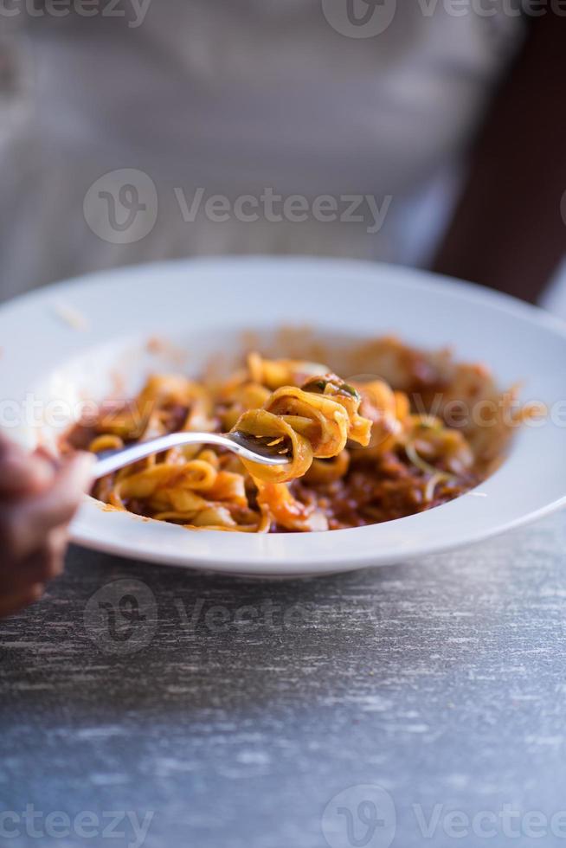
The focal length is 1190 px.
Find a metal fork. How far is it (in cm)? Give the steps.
Location: (181, 439)
Edge pixels: (99, 456), (279, 444)
Size in pixels = √((279 - 99)² + (456 - 444)²) = 180 px
Real size ≈ 6.6 cm
Distance from the camera = focal length · real size / size in pixels = 1190 · 6.6 / 180 = 43.6 cm
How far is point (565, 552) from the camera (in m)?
0.481
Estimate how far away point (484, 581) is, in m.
0.465
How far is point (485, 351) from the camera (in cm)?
54.2
